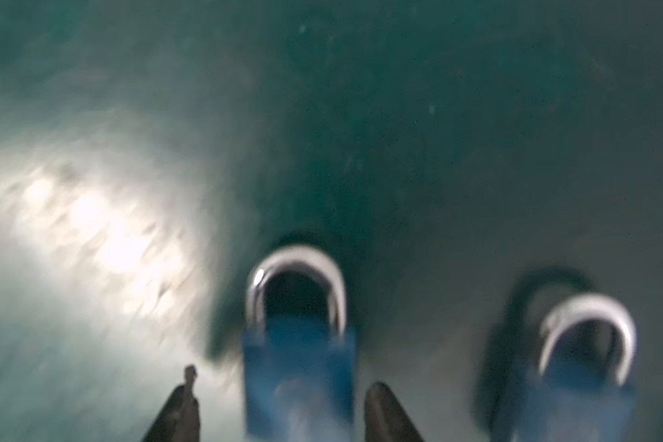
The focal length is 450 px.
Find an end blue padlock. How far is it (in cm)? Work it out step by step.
Location: (296, 386)
Endpoints: (242, 349), (355, 349)
Size in pixels = 355 - 242 = 113 px
Actual size ≈ 2.4 cm
Depth = focal length * actual size / size in pixels = 450 * 2.4 / 113 = 9.6 cm
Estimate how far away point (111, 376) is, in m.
0.108
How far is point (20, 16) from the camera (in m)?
0.090
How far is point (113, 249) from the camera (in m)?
0.100
